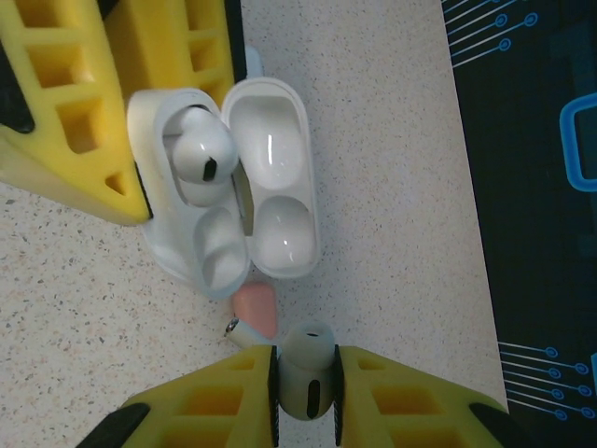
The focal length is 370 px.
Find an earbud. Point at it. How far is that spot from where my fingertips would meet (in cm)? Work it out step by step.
Where the fingertips would meet: at (305, 363), depth ≈ 9.3 cm
Earbud: at (200, 144), depth ≈ 8.1 cm
Forward = object depth - fingertip depth = 8.1 - 9.3 = -1.2 cm
Right of the fingertips ≈ -2.4 cm
Down from the fingertips ≈ -5.3 cm
Total distance = √(forward² + right² + down²) = √((-1.2)² + (-2.4)² + (-5.3)²) = 5.9 cm
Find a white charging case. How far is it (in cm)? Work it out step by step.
Pixel: (200, 245)
Edge pixels: (215, 105), (236, 289)
Size in pixels = √((236 - 215)² + (289 - 105)²) = 185 px
Physical size ≈ 5.3 cm
Distance = focal length × physical size / size in pixels = 370 × 5.3 / 185 = 10.6 cm
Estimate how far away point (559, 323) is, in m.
0.583
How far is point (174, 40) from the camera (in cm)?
9.2
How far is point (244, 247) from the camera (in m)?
0.108
